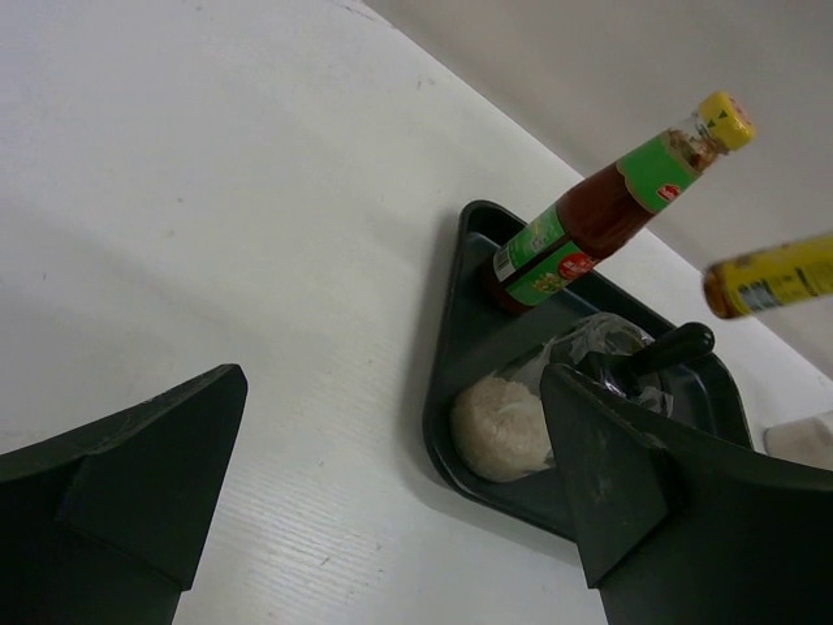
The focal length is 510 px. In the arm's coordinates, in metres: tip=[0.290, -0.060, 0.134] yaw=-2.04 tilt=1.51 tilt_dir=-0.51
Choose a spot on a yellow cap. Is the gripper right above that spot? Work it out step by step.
Yellow cap: at (726, 120)
Spot straight below the gripper: (249, 484)
Gap right in the image ≈ 0.157 m
Gap up in the image ≈ 0.165 m
Image right, in the arm's axes = (cos(yaw), sin(yaw)) = (cos(-2.04), sin(-2.04)) = (-0.452, -0.892)
Image up, in the arm's axes = (-sin(yaw), cos(yaw)) = (0.892, -0.452)
Move = gap right * image right + gap up * image up = 0.157 * (-0.452, -0.892) + 0.165 * (0.892, -0.452) = (0.076, -0.215) m
Target = tip + move = (0.290, -0.060) + (0.076, -0.215) = (0.366, -0.275) m
Length of the move = sqrt(0.076^2 + (-0.215)^2) = 0.228 m
Lined up (within 0.02 m)? 0.228 >= 0.02, so no
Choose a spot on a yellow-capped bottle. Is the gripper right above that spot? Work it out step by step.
Yellow-capped bottle: at (788, 274)
Spot straight below the gripper: (249, 484)
Gap right in the image ≈ 0.259 m
Gap up in the image ≈ 0.129 m
Image right, in the arm's axes = (cos(yaw), sin(yaw)) = (cos(-2.04), sin(-2.04)) = (-0.452, -0.892)
Image up, in the arm's axes = (-sin(yaw), cos(yaw)) = (0.892, -0.452)
Move = gap right * image right + gap up * image up = 0.259 * (-0.452, -0.892) + 0.129 * (0.892, -0.452) = (-0.002, -0.289) m
Target = tip + move = (0.290, -0.060) + (-0.002, -0.289) = (0.288, -0.349) m
Length of the move = sqrt((-0.002)^2 + (-0.289)^2) = 0.289 m
Lined up (within 0.02 m)? 0.289 >= 0.02, so no
